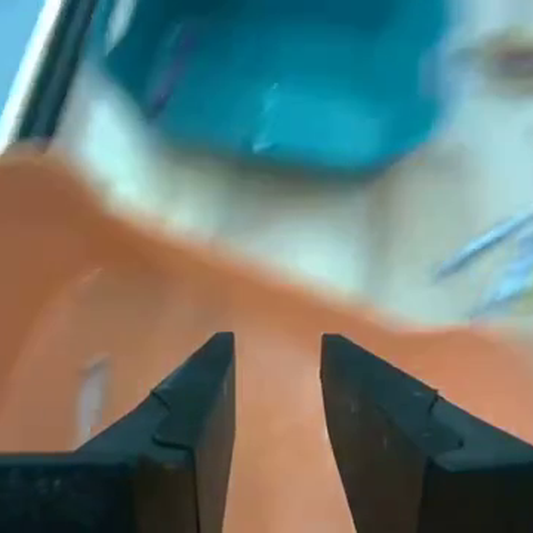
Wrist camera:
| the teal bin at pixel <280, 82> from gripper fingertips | 295mm |
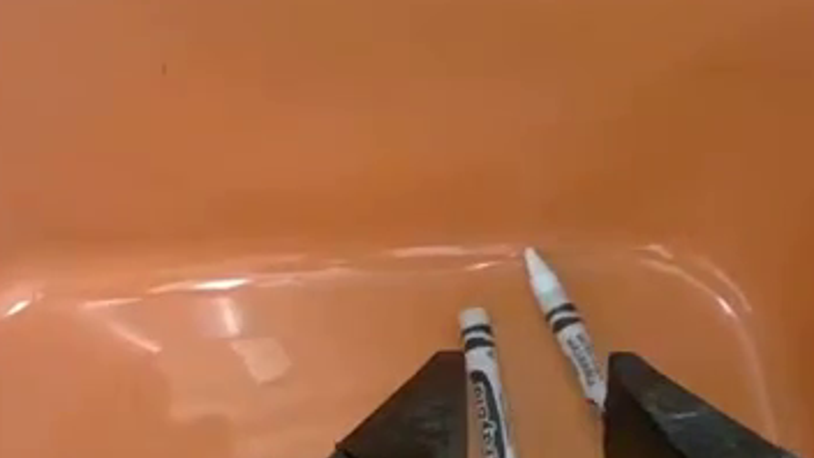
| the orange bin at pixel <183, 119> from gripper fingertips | 109mm |
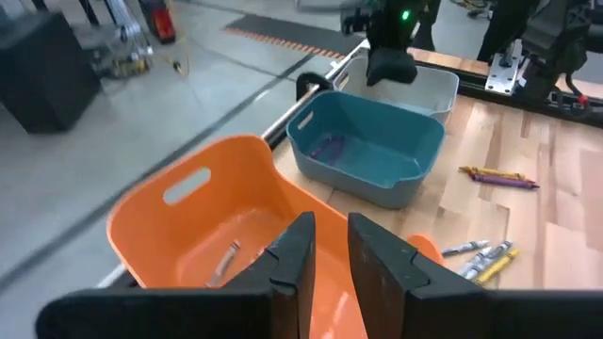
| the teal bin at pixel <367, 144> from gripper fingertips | 426mm |
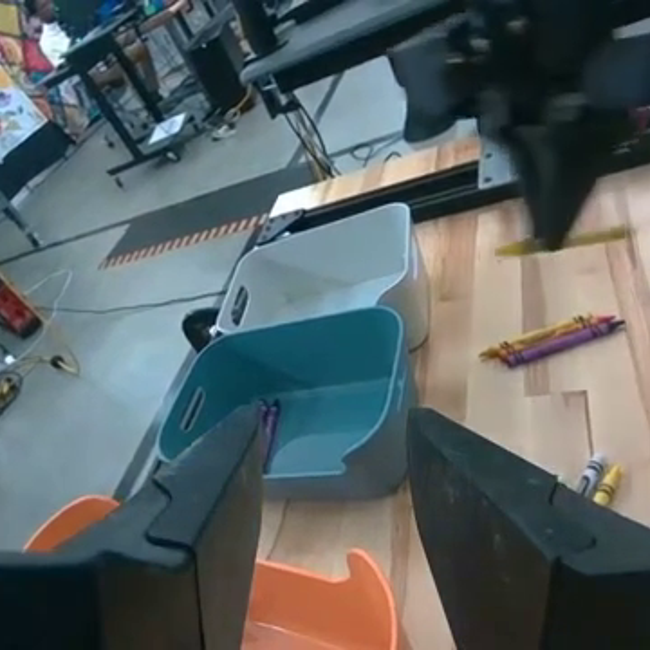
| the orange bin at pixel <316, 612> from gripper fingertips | 292mm |
